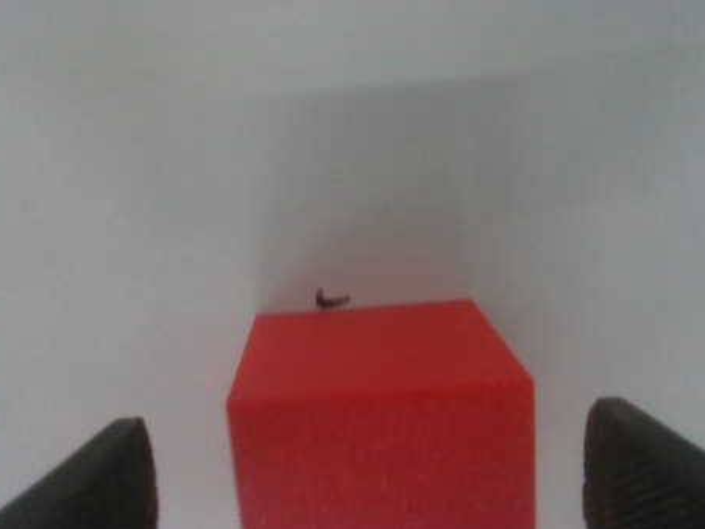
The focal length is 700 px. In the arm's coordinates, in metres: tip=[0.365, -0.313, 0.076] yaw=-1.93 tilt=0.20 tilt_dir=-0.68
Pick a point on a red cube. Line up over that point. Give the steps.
Red cube: at (381, 429)
Where the gripper would land: (385, 454)
Offset right in the image ≈ -0.001 m
Offset up in the image ≈ 0.007 m
Image right, in the arm's axes = (cos(yaw), sin(yaw)) = (cos(-1.93), sin(-1.93)) = (-0.352, -0.936)
Image up, in the arm's axes = (-sin(yaw), cos(yaw)) = (0.936, -0.352)
Move = offset right · image right + offset up · image up = -0.001 · (-0.352, -0.936) + 0.007 · (0.936, -0.352) = (0.007, -0.002) m
Target = tip + move = (0.365, -0.313) + (0.007, -0.002) = (0.372, -0.315) m
Distance to move = √(0.007² + (-0.002)²) = 0.007 m
Already lined up (within 0.02 m)? 0.007 < 0.02, so yes
